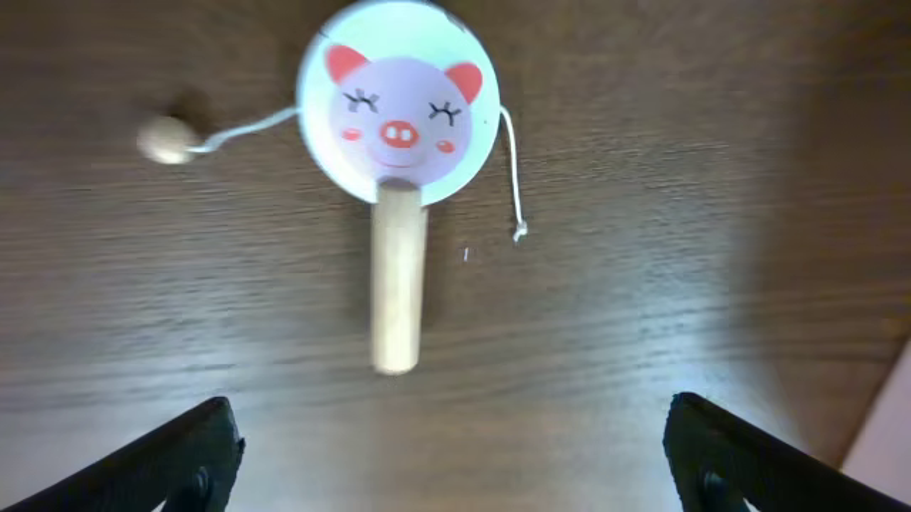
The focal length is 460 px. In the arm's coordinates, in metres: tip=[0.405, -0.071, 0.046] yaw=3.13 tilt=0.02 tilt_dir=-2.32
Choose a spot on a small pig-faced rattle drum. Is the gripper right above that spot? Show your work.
Small pig-faced rattle drum: at (396, 111)
Spot straight below the gripper: (452, 275)
Offset right in the image: about -0.015 m
Offset up in the image: about 0.054 m
Image right, in the arm's axes = (cos(yaw), sin(yaw)) = (cos(3.13), sin(3.13)) = (-1.000, 0.012)
Image up, in the arm's axes = (-sin(yaw), cos(yaw)) = (-0.012, -1.000)
Move = offset right * image right + offset up * image up = -0.015 * (-1.000, 0.012) + 0.054 * (-0.012, -1.000) = (0.014, -0.054) m
New position = tip + move = (0.405, -0.071) + (0.014, -0.054) = (0.419, -0.125) m
Length of the move = sqrt(0.014^2 + (-0.054)^2) = 0.056 m
Lined up (within 0.02 m)? 0.056 >= 0.02, so no
